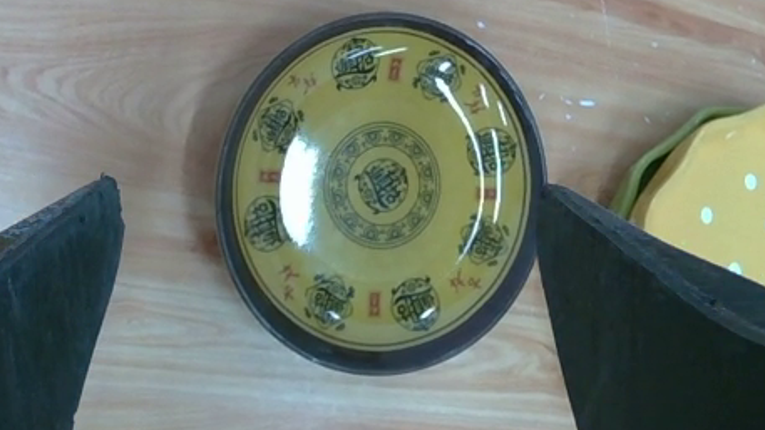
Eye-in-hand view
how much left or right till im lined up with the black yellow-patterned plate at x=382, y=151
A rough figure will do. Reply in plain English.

Measured sideways from the fingers, the position of the black yellow-patterned plate is 2 centimetres to the right.

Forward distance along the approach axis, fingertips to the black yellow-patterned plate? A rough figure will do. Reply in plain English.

The forward distance from the fingertips along the gripper's pointing direction to the black yellow-patterned plate is 11 centimetres.

